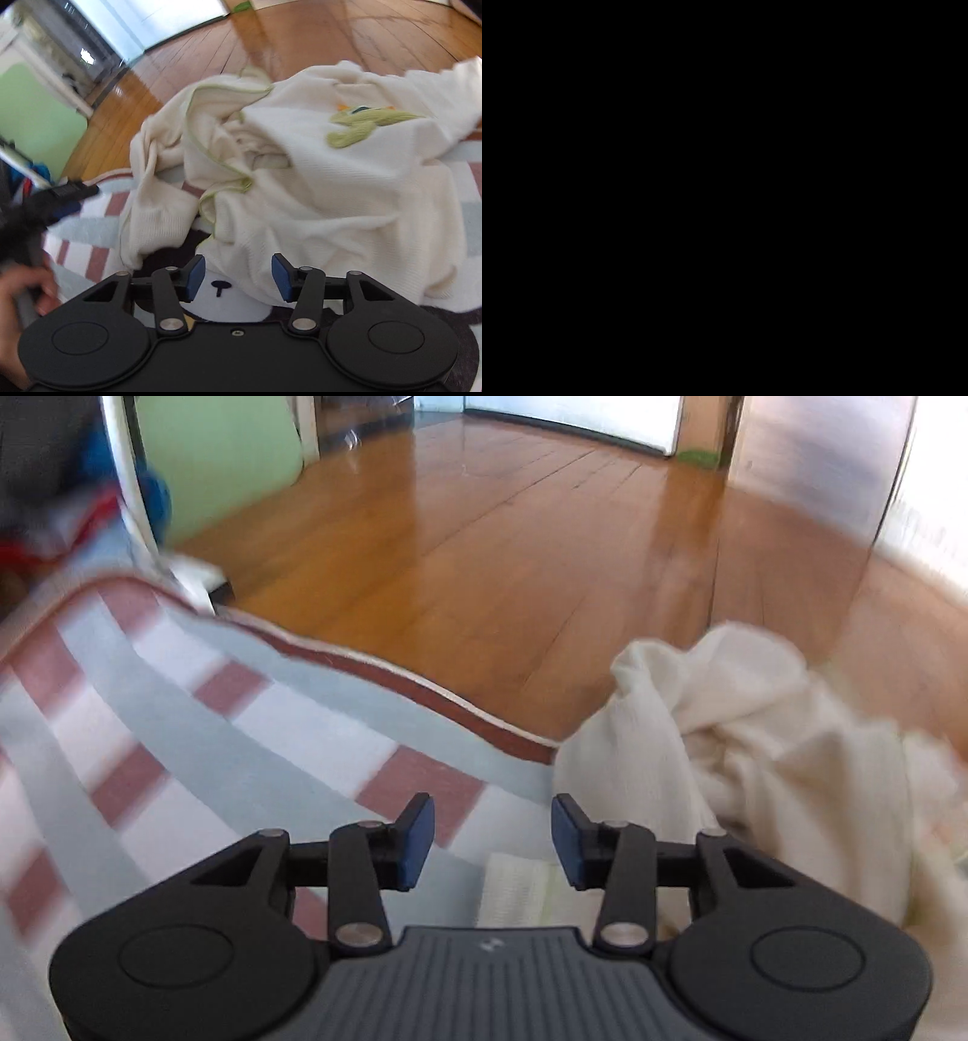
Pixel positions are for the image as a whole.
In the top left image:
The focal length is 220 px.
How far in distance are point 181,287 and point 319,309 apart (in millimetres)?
56

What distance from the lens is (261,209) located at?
0.23 m

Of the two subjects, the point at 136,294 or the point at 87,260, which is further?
the point at 87,260

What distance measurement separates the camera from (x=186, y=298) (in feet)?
0.30

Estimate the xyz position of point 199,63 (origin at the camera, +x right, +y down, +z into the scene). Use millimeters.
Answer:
(-122, -486, 633)

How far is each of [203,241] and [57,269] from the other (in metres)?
0.43

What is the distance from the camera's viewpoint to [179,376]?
0.04 m

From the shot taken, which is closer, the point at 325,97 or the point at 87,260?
the point at 325,97

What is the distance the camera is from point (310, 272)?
0.09 meters

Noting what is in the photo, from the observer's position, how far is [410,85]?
21.5cm

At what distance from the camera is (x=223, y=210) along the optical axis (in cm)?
24.8

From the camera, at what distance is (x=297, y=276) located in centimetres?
9.7

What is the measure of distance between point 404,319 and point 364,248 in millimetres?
133

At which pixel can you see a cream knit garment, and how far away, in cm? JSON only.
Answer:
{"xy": [316, 181], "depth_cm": 20.6}

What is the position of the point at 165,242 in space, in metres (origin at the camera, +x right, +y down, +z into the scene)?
(-0.087, 0.042, 0.267)

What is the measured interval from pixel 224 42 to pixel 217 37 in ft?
0.45

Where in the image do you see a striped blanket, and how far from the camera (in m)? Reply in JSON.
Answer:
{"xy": [100, 223], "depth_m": 0.397}

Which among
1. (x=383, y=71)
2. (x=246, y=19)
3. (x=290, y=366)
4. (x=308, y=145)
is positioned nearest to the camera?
(x=290, y=366)

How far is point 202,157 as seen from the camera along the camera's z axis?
10.44 inches
